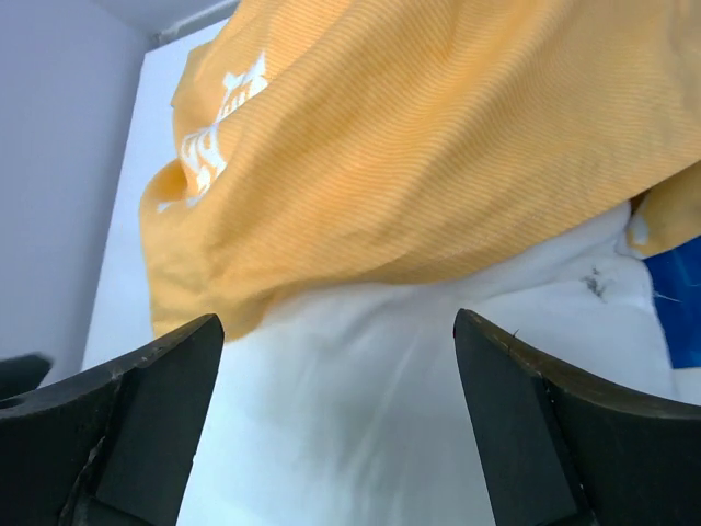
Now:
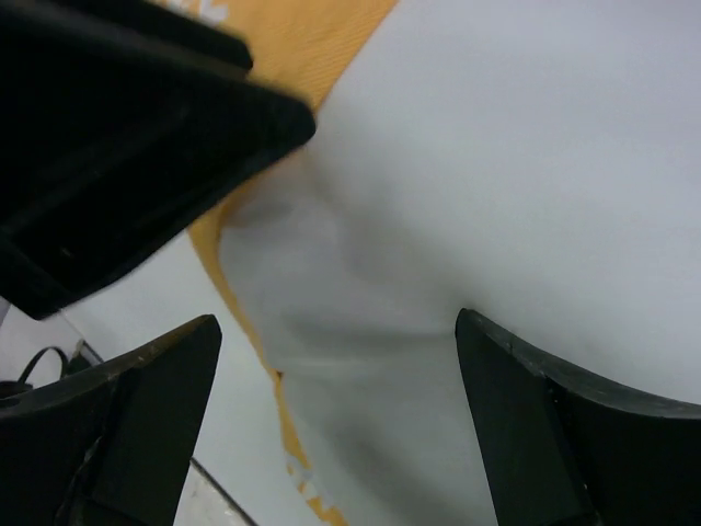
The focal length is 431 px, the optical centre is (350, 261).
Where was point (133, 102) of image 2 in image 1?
out of view
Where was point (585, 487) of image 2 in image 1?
on the gripper
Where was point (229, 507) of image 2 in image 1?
out of view
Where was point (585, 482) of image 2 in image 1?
on the gripper
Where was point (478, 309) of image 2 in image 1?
moved
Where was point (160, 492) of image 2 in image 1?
on the gripper
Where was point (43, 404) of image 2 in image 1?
on the gripper
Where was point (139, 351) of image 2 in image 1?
on the gripper
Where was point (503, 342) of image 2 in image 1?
on the gripper
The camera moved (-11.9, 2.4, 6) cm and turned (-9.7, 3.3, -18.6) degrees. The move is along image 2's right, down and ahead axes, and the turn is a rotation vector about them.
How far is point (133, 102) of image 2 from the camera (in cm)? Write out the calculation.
In image 1: out of view, so can't triangulate
Estimated depth ≈ 9.8 cm
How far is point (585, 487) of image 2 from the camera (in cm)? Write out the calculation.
In image 1: it moves with the camera, so can't triangulate
Estimated depth ≈ 6.7 cm
